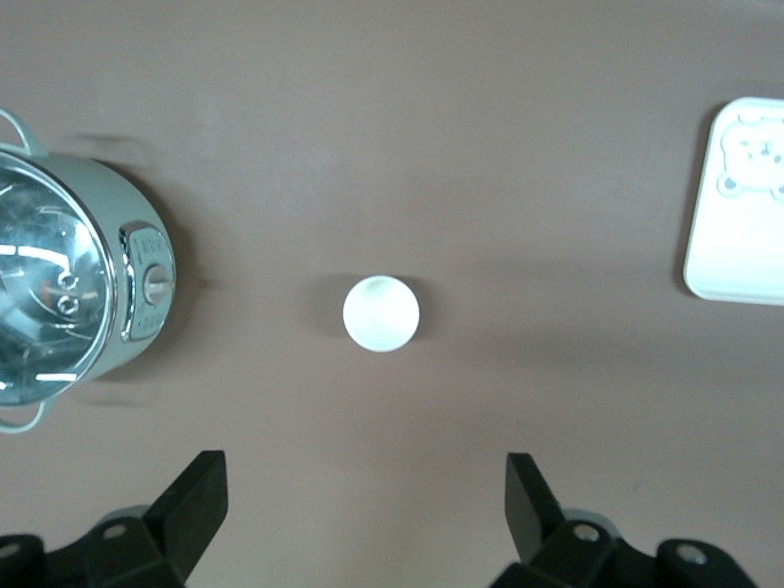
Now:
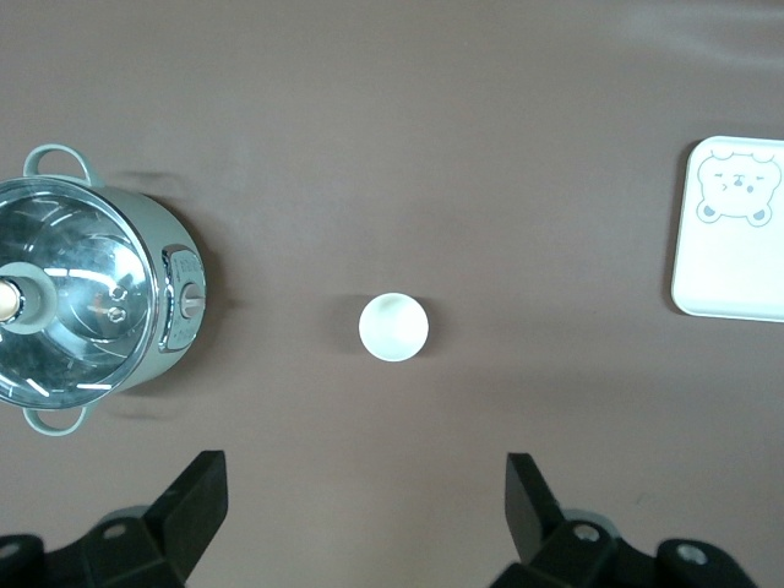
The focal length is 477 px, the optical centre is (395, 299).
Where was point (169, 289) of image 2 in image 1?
[129, 273]
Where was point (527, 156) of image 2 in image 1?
[532, 119]
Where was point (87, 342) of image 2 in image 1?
[45, 327]
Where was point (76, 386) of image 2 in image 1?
[35, 377]
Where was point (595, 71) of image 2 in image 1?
[613, 20]
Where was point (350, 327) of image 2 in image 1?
[336, 310]
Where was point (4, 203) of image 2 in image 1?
out of view
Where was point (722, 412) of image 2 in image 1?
[728, 398]
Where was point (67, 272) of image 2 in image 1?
[16, 250]
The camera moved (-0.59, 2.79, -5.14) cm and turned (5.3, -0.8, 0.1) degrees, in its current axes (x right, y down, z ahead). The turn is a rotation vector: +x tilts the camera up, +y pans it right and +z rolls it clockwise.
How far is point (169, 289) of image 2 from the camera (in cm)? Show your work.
Match in image 1: (129, 273)
Lens distortion: small
Without the rotation = (129, 273) rotated by (-5.3, 0.8, -0.1) degrees = (138, 318)
Shift in x = 138 - 169 = -31 px
Pixels from centre = 138 - 395 = -257 px
Depth = (focal length * move right - pixels from centre * move ahead) / shift = (477 * (-0.59) - (-257) * (-5.14)) / (-31) = (-281.43 - 1320.98) / (-31) = -1602.41 / (-31) = 51.7 cm
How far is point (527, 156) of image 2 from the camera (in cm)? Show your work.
Match in image 1: (532, 119)
Lens distortion: small
Without the rotation = (532, 119) rotated by (-5.3, 0.8, -0.1) degrees = (535, 167)
Shift in y = 167 - 156 = 11 px
Pixels from centre = 167 - 299 = -132 px
Depth = (focal length * move down - pixels from centre * move ahead) / shift = (477 * 2.79 - (-132) * (-5.14)) / 11 = (1330.83 - 678.48) / 11 = 652.35 / 11 = 59.3 cm
